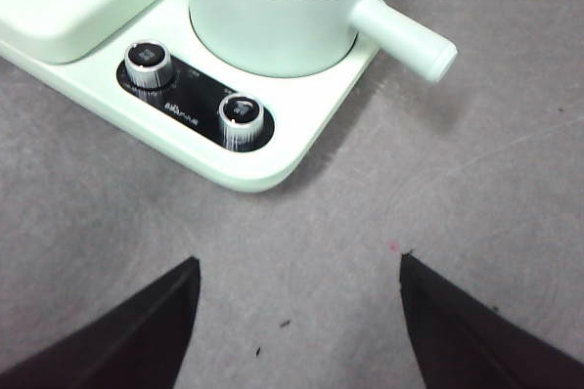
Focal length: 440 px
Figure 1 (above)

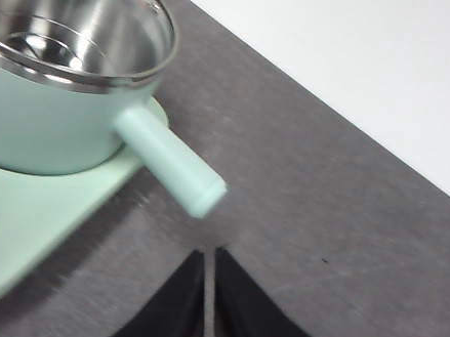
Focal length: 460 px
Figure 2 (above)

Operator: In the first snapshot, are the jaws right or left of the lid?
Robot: right
